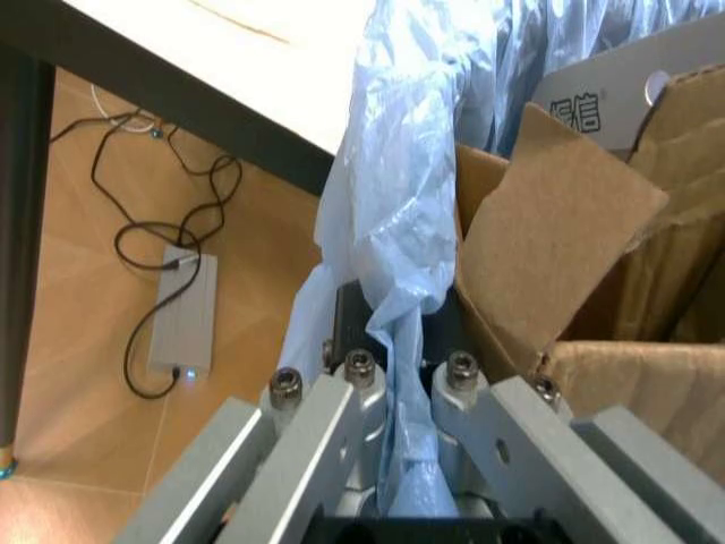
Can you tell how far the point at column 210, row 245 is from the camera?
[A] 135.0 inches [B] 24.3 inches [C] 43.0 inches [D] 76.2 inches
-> [C]
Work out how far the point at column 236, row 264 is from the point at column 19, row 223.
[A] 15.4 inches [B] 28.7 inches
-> [B]
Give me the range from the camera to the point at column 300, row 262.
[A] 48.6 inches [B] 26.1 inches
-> [A]
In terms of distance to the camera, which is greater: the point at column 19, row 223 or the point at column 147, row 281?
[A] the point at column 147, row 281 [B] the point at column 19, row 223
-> [A]
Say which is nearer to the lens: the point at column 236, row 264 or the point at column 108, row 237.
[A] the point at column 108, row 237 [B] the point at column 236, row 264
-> [A]
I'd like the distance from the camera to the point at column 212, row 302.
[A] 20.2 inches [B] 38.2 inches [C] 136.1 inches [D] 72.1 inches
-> [B]
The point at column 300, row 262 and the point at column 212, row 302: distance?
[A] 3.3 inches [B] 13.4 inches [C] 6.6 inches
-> [B]
